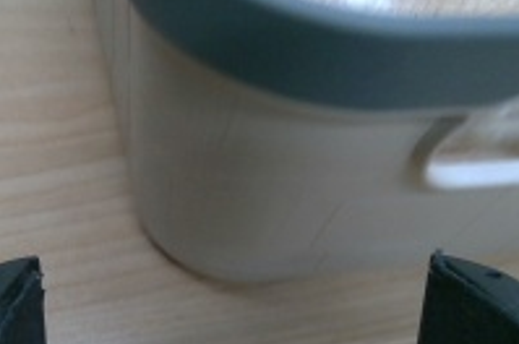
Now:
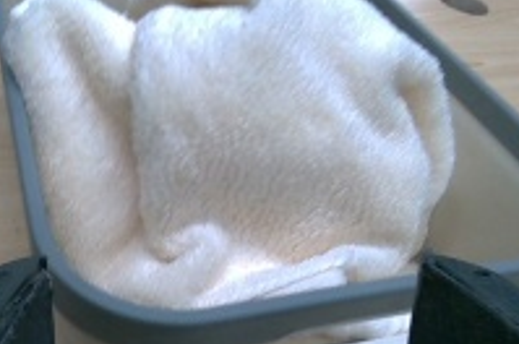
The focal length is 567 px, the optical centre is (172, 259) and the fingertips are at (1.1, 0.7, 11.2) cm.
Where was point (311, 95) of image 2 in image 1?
out of view
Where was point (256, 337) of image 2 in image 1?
[471, 92]
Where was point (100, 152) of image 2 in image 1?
out of view
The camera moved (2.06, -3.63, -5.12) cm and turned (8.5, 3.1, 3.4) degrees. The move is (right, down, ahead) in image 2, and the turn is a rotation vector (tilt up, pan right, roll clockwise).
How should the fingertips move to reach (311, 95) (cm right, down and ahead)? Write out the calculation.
Same point in image 1: out of view, so can't triangulate
Depth by eye ~ 17.5 cm
Right of the camera = (x - centre x) * depth / focal length = (311 - 172) * 17.5 / 567 = 4.3 cm
Down from the camera = (y - centre y) * depth / focal length = (95 - 259) * 17.5 / 567 = -5.1 cm
From the fingertips = (right, down, depth) - fingertips = (4.3, -5.1, 17.5) - (1.1, 0.7, 11.2) = (3.2, -5.8, 6.3) cm
Between the fingers? no
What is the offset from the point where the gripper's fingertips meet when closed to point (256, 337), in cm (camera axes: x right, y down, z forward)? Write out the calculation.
Same point in image 1: (471, 92)
Lens distortion: small
Corrected for the turn = (471, 92) rotated by (-8.5, -3.1, -3.4) degrees = (416, 168)
Disparity in y = 168 - 337 = -169 px
Pixels from centre = 168 - 259 = -91 px
Depth = (focal length * move down - pixels from centre * move ahead) / disparity = (567 * (-3.63) - (-91) * (-5.12)) / (-169) = (-2058.21 - 465.92) / (-169) = -2524.13 / (-169) = 14.9 cm
Right of the camera = (x - centre x) * depth / focal length = (256 - 172) * 14.9 / 567 = 2.2 cm
Down from the camera = (y - centre y) * depth / focal length = (337 - 259) * 14.9 / 567 = 2.0 cm
From the fingertips = (right, down, depth) - fingertips = (2.2, 2.0, 14.9) - (1.1, 0.7, 11.2) = (1.1, 1.3, 3.7) cm
Between the fingers? no
